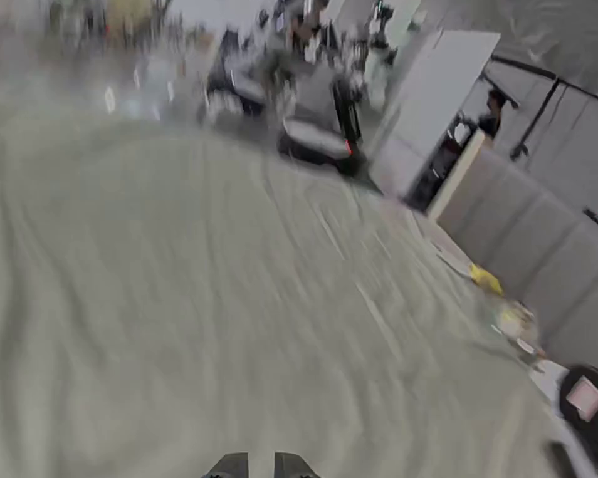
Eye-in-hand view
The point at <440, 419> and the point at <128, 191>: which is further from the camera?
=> point at <128, 191>
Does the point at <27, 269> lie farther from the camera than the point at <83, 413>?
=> Yes.
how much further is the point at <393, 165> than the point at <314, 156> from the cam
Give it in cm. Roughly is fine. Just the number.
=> 51
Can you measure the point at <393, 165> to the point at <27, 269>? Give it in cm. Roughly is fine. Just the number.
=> 328
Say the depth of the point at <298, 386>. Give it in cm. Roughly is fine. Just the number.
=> 38
